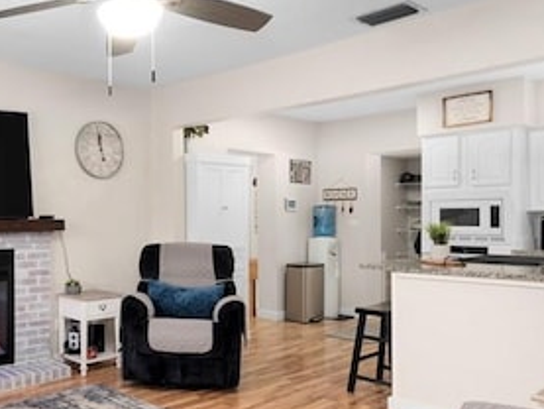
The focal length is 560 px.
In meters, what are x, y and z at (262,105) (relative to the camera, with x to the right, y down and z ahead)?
(-0.11, -0.76, 4.46)

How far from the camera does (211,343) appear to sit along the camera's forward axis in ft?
12.9

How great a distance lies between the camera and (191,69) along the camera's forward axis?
461cm

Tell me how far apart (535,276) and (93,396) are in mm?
2760

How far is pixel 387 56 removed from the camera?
3801 millimetres

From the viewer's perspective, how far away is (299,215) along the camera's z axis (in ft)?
24.3

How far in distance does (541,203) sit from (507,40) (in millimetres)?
2656

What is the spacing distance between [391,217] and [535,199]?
6.44ft

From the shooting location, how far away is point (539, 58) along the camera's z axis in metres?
3.34

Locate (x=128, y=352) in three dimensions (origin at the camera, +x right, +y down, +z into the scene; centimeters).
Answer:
(-107, 110, 398)

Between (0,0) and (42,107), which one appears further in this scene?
(42,107)

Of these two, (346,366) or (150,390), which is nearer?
(150,390)

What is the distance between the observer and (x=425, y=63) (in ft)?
12.0

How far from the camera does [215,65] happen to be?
451 centimetres

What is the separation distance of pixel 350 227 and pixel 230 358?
371cm

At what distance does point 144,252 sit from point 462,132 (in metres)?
3.22

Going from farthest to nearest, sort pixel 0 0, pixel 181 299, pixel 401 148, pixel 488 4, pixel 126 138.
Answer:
pixel 401 148
pixel 126 138
pixel 181 299
pixel 488 4
pixel 0 0

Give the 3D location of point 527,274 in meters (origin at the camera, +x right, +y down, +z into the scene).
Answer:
(1.33, 0.39, 3.42)

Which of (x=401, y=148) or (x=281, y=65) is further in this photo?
(x=401, y=148)

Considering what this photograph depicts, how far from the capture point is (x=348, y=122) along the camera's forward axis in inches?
294

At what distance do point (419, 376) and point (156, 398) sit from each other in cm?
170

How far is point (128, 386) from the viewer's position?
3974mm

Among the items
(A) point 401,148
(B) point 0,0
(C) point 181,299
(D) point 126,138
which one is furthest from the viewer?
(A) point 401,148
